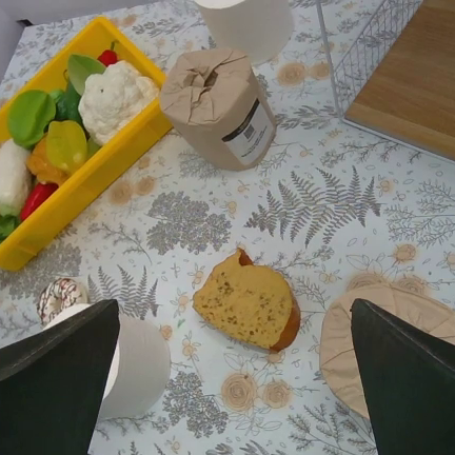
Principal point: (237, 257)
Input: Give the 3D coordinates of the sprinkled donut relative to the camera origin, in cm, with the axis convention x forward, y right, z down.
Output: (53.0, -22.2, 4.5)
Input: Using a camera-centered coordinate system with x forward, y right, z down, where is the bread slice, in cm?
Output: (44.6, 0.8, 4.5)
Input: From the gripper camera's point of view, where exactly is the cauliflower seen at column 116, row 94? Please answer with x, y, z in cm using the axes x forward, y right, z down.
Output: (53.8, -15.8, -21.3)
